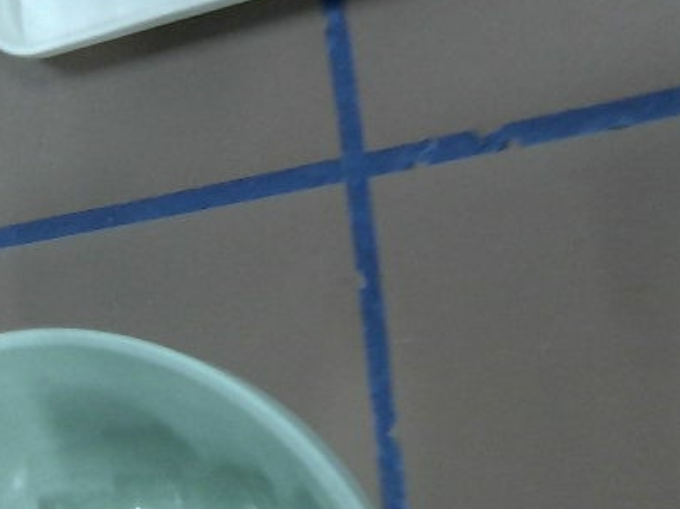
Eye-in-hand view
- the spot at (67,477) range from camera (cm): 19.1
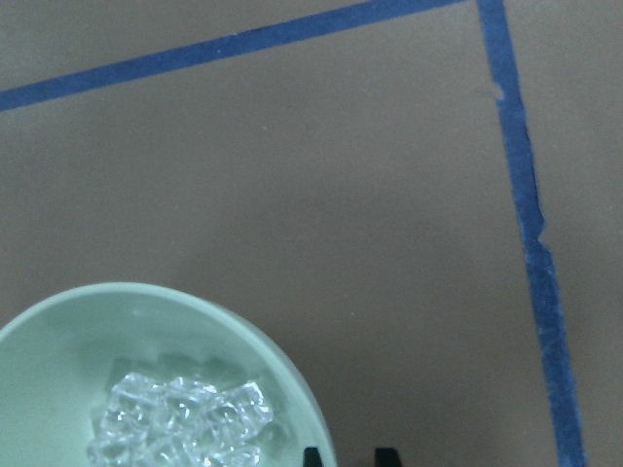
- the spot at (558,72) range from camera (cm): 17.3
